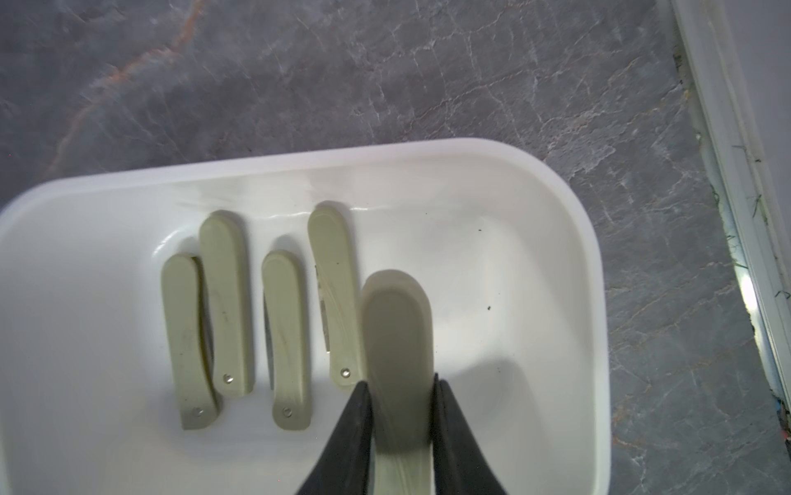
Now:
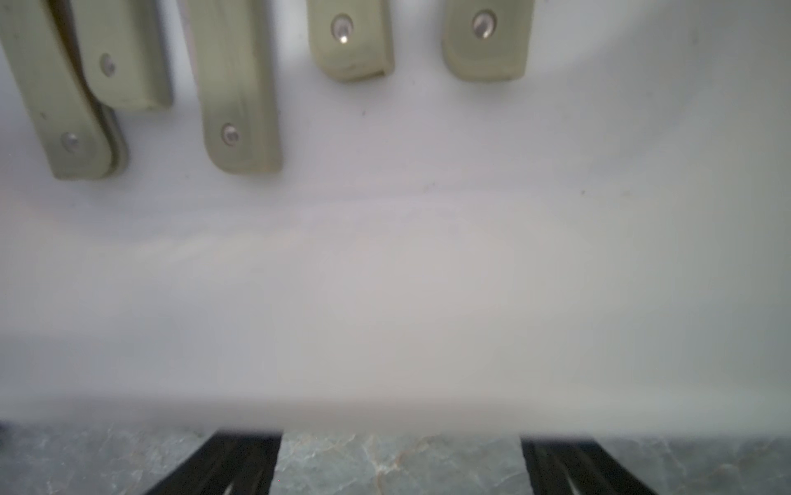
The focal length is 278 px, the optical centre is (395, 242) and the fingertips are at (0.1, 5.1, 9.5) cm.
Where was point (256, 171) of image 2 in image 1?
[298, 428]
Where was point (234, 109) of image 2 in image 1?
[291, 402]
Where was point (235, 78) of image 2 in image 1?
[294, 389]
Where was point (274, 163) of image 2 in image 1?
[306, 424]
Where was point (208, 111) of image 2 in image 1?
[277, 402]
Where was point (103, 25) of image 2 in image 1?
[227, 364]
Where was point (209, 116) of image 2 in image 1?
[277, 404]
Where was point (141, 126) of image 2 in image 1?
[232, 400]
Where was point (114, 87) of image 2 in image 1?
[229, 388]
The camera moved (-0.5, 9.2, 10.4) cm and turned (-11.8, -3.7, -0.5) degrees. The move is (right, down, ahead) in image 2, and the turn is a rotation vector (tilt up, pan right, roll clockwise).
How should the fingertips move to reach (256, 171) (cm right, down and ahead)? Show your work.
Match in image 1: (298, 428)
Lens distortion: small, but non-square pixels can throw off triangulation
Depth ≈ 8.7 cm
Right of the camera = (x - centre x) · depth / focal length = (256 - 395) · 8.7 / 278 = -4.3 cm
Down from the camera = (y - centre y) · depth / focal length = (171 - 242) · 8.7 / 278 = -2.2 cm
From the fingertips = (right, down, depth) - fingertips = (-4.3, -2.2, 8.7) - (0.1, 5.1, 9.5) = (-4.4, -7.3, -0.8) cm
Would the fingertips close on that exact spot? no
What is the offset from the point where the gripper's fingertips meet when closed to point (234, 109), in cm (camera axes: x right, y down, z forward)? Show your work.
Match in image 1: (291, 402)
Lens distortion: small, but non-square pixels can throw off triangulation
Depth ≈ 8.3 cm
Right of the camera ≈ -4.9 cm
Down from the camera ≈ -3.7 cm
From the fingertips = (right, down, depth) - fingertips = (-4.9, -3.7, 8.3) - (0.1, 5.1, 9.5) = (-5.0, -8.8, -1.2) cm
Would the fingertips close on that exact spot? no
